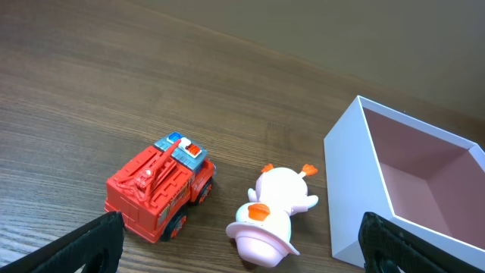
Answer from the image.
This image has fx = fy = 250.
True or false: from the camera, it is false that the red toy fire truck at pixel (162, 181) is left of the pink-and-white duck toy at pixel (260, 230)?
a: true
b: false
b
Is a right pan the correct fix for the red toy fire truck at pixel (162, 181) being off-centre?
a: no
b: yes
a
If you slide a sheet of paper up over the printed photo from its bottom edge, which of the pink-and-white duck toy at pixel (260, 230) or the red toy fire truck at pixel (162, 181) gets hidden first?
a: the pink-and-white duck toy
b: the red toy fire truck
a
